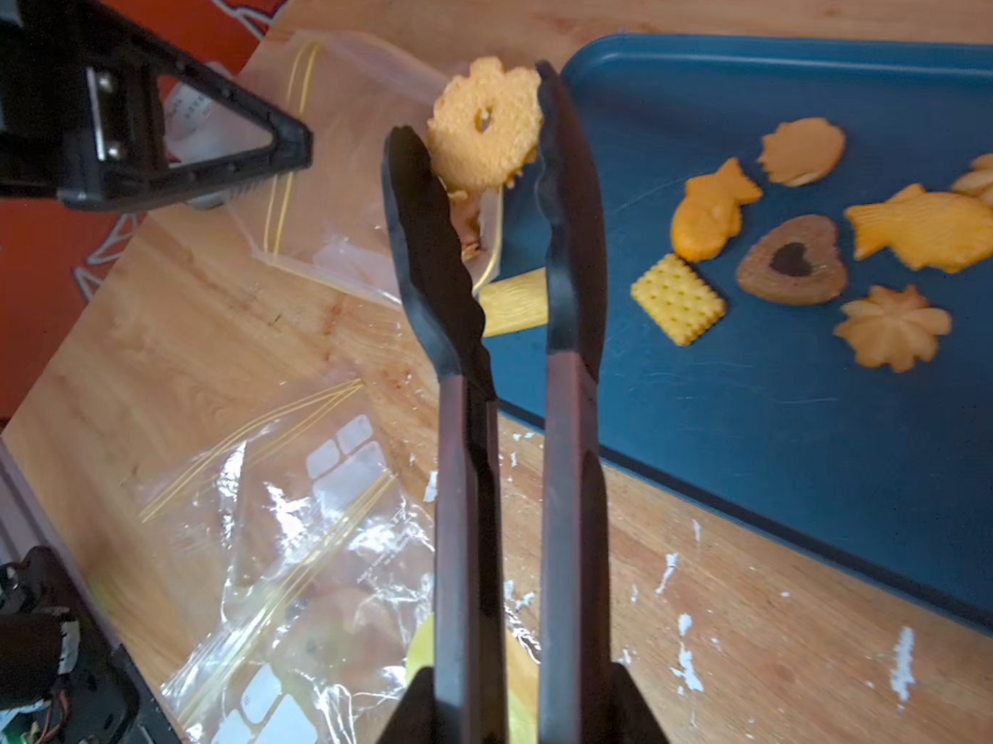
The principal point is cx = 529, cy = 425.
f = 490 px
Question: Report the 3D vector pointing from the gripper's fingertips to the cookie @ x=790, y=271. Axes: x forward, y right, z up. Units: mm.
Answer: (165, 144, 123)

